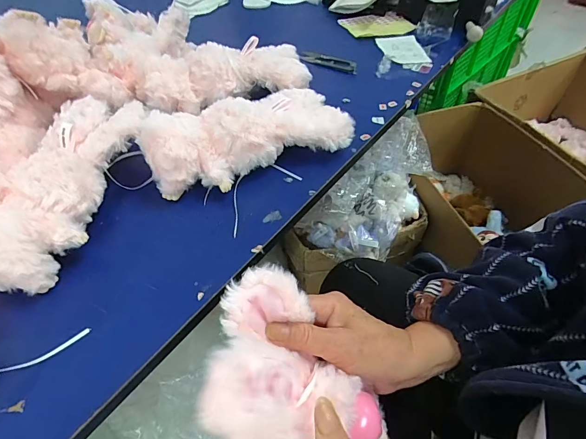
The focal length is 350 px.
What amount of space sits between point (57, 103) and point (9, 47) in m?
0.097

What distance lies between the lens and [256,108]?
0.388m

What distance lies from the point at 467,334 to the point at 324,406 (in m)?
0.133

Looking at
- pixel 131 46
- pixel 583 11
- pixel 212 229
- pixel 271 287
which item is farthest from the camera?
pixel 583 11

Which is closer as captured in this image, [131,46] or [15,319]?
[15,319]

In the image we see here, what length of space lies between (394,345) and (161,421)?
641 mm

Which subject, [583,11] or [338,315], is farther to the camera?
[583,11]

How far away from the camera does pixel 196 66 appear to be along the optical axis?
44.7 cm

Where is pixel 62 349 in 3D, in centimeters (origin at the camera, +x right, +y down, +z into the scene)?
(-19.0, 10.7, 28.9)

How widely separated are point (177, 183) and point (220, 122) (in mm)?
79

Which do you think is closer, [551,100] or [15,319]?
[15,319]

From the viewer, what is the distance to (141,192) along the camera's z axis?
39.4 centimetres

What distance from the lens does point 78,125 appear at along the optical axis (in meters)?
0.381

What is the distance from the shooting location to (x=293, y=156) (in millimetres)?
413

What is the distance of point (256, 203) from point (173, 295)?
0.128 metres

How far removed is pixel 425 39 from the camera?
623 millimetres

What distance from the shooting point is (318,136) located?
398mm

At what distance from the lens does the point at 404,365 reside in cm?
26.8

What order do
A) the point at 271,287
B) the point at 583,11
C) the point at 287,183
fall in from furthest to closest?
the point at 583,11 > the point at 287,183 > the point at 271,287

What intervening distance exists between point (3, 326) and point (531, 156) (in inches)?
46.56

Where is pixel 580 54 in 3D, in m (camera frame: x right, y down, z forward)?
(0.842, -0.483, 1.045)

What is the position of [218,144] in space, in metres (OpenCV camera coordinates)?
(-0.078, -0.079, 0.371)

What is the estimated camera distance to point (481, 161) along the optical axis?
1.028 meters
